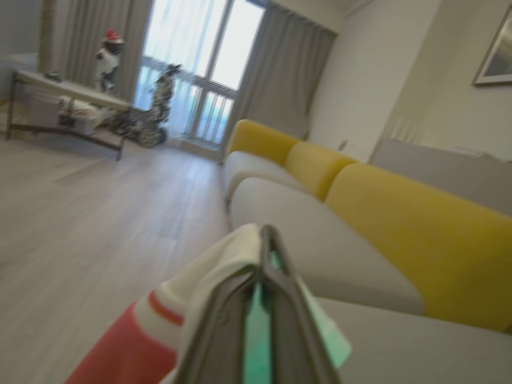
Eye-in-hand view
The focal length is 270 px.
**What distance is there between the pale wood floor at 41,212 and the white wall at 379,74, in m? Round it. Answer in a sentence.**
They're about 2.6 metres apart.

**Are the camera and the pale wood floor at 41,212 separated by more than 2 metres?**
No.

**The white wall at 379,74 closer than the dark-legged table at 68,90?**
No.

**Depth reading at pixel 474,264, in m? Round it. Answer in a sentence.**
It's about 0.8 metres away.

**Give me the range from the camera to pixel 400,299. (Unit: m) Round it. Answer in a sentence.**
It's about 0.8 metres away.

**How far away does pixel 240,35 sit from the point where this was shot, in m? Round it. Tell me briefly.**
Somewhere near 3.6 metres.

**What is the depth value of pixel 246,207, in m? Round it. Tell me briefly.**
Close to 1.3 metres.

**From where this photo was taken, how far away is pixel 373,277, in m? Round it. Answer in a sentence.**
I'd say 0.9 metres.

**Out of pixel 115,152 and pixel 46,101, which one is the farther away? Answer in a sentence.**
The farther one is pixel 115,152.

